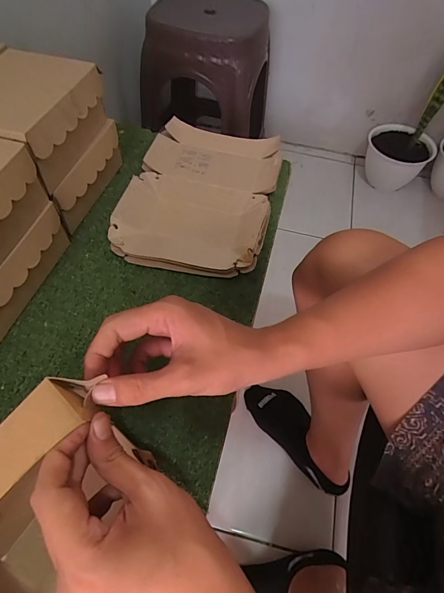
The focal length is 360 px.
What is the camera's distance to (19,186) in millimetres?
363

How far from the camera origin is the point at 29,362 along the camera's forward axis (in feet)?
1.32

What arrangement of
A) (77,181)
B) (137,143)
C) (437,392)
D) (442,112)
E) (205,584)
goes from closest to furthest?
(205,584), (437,392), (77,181), (137,143), (442,112)

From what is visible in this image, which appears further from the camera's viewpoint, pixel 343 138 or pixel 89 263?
pixel 343 138

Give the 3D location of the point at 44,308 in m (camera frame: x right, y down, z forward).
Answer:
(-0.219, 0.014, 0.439)

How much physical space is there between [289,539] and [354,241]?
0.58m

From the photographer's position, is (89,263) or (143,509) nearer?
(143,509)

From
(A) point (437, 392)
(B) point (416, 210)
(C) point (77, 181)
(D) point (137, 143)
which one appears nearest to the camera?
(A) point (437, 392)

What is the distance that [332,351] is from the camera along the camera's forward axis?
31.4 cm

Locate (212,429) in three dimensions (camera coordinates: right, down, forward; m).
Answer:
(-0.010, 0.137, 0.368)

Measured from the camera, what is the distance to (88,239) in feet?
1.65

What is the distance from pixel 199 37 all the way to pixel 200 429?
0.88 meters

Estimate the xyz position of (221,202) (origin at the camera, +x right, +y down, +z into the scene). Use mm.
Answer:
(0, -144, 546)

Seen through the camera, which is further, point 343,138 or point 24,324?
point 343,138

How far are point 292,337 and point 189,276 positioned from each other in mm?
212

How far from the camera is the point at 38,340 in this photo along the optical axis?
41.7 centimetres

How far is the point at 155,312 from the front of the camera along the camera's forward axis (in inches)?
10.85

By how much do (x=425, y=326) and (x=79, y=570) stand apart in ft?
1.07

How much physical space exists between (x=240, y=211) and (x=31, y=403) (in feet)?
1.27

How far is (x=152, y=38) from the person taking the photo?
90.1 centimetres

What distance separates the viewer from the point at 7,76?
0.48 metres

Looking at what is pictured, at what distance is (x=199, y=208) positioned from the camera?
0.54m

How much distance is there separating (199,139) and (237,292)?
0.31m
